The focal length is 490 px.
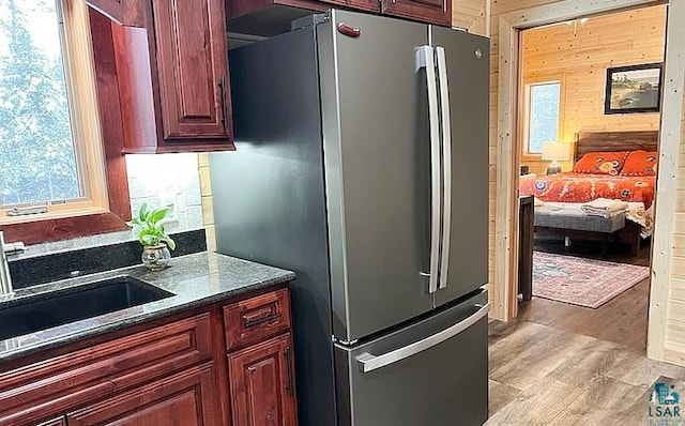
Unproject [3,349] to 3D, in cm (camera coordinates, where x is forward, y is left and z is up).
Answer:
(118, 81, -33)

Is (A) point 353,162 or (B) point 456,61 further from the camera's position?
(B) point 456,61

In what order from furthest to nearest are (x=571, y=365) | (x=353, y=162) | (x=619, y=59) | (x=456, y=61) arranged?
(x=619, y=59) > (x=571, y=365) > (x=456, y=61) > (x=353, y=162)

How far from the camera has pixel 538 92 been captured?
773 centimetres

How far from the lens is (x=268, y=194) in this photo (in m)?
1.82

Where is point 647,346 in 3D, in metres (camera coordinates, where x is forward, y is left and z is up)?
(2.95, -1.83, -0.80)

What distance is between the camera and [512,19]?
3.24 m

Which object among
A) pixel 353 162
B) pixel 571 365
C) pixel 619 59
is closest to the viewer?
pixel 353 162

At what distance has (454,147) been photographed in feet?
6.13

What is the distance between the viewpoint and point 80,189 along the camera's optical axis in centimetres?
192

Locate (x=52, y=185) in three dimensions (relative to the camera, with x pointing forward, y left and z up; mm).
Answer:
(1850, 1089, 103)

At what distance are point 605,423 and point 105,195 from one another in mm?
2417

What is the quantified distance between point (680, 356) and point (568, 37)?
5.67 metres

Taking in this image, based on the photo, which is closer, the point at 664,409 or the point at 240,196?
the point at 240,196

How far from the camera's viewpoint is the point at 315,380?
1785 millimetres

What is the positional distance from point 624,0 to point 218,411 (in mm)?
2930

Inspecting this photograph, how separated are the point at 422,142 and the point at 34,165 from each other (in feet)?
4.64

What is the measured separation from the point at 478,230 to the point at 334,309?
0.77 metres

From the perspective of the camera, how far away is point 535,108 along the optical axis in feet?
25.7

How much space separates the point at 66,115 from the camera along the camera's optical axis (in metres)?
1.87

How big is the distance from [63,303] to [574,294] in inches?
147

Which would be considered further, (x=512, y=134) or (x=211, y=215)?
(x=512, y=134)

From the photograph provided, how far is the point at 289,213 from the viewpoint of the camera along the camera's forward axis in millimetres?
1748
